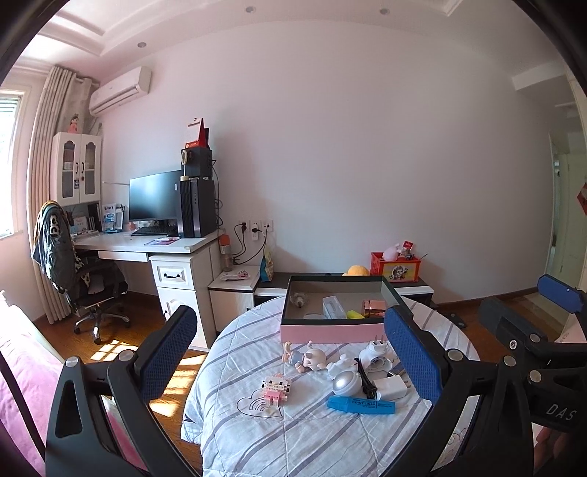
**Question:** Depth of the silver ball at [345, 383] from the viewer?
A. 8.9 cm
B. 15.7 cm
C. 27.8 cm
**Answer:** C

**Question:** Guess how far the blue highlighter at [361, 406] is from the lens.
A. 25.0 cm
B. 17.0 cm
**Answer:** A

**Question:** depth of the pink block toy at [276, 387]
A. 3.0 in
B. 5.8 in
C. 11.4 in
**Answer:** C

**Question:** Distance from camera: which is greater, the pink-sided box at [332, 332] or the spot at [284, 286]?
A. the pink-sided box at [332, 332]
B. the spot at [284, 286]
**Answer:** B

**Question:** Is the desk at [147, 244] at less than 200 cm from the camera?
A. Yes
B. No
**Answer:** A

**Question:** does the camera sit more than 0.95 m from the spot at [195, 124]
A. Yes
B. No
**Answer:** A

